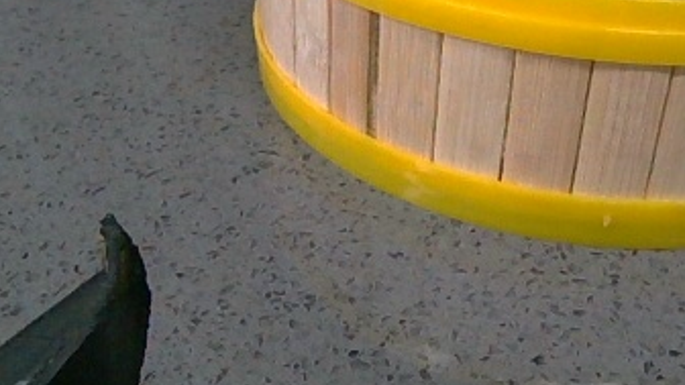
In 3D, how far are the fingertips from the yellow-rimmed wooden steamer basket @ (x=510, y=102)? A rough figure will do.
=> 4 inches.
